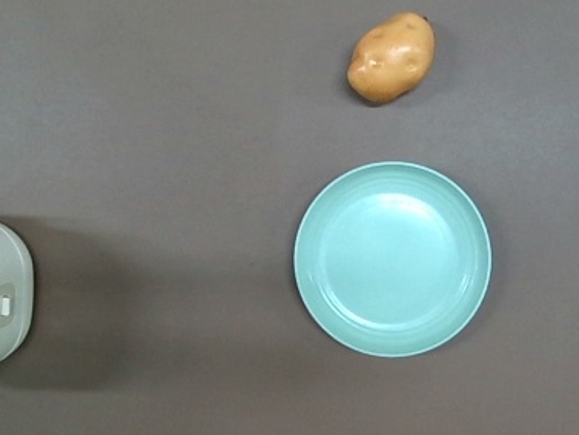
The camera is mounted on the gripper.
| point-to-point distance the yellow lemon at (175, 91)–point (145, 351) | Not found |
| camera range to point (149, 97) | 64.7 centimetres |
| depth to the round pale green plate at (390, 259) | 60.6 centimetres |
